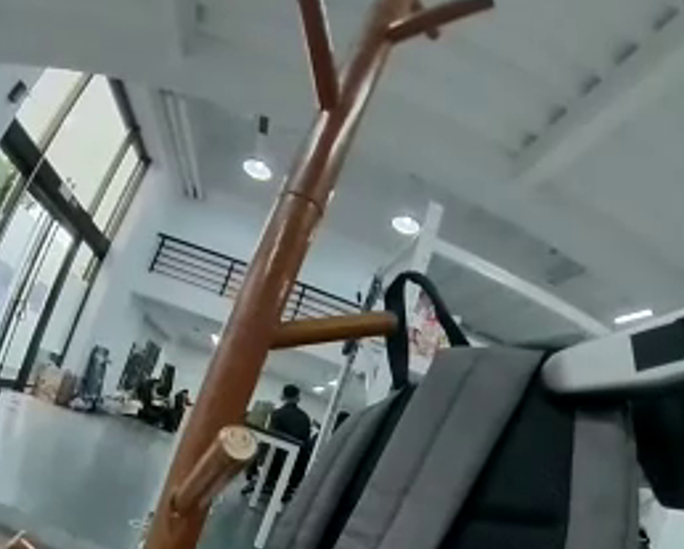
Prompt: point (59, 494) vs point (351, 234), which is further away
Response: Point (351, 234).

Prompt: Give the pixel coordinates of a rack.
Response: (271, 306)

